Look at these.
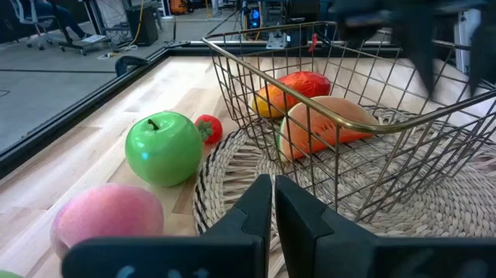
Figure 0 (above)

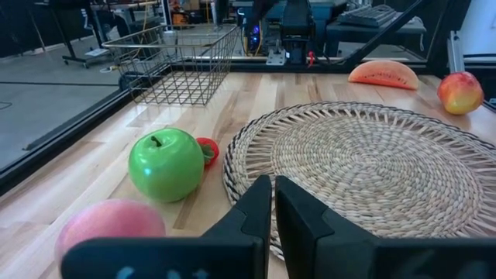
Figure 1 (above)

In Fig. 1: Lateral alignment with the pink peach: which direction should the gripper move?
left
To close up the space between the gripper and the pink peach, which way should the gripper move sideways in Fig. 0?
left
